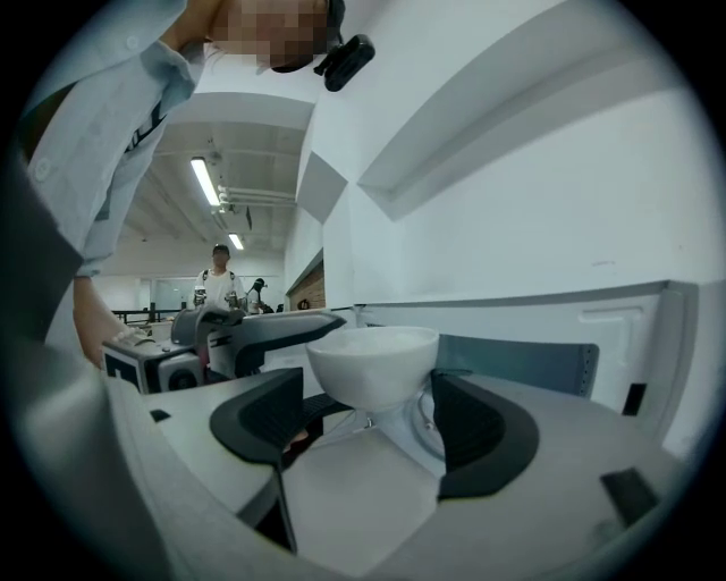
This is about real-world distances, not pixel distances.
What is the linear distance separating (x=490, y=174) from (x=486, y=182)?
0.02m

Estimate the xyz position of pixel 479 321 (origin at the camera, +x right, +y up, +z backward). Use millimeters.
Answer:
(90, -28, -119)

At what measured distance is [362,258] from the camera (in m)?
0.57

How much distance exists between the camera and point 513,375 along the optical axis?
25.9 cm

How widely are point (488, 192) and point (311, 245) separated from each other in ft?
4.56

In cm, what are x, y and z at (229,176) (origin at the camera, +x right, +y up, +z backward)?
(-201.0, 163.4, -190.0)

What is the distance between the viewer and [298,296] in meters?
2.89

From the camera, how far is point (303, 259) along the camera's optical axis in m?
1.83

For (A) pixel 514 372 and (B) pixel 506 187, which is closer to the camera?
(A) pixel 514 372

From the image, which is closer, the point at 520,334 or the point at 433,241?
the point at 520,334

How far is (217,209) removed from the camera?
7.535ft

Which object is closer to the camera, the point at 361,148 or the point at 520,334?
the point at 520,334

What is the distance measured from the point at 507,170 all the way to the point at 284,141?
240.6 cm

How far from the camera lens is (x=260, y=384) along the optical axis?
63 mm

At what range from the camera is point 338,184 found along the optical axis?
0.62 metres

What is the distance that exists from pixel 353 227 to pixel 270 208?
125.87 inches

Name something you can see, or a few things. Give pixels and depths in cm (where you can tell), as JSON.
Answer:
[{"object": "bowl", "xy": [372, 363], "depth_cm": 8.4}, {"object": "person", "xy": [219, 279]}]

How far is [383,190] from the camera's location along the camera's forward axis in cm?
64.5
